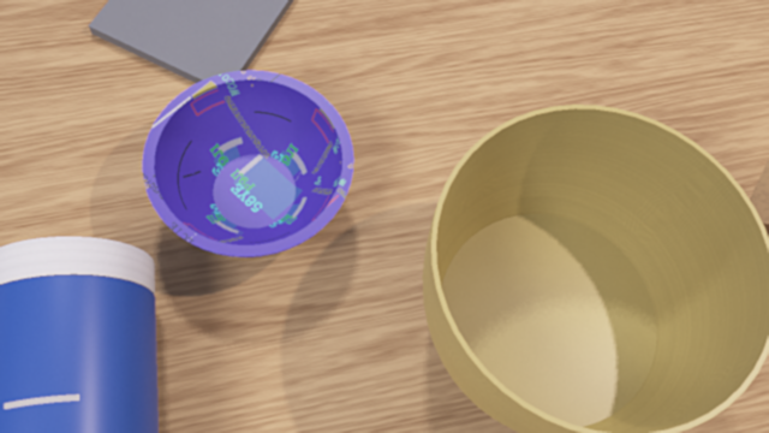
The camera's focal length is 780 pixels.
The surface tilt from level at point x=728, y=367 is 87°.
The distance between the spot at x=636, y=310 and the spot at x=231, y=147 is 209mm.
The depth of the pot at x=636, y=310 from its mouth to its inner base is 78mm.
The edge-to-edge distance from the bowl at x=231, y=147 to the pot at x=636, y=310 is 42mm.
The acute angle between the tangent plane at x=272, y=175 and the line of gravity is 90°.
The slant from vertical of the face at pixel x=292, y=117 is 33°.
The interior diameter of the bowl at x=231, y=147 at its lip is 83mm.
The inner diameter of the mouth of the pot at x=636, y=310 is 129mm.
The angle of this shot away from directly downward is 24°.
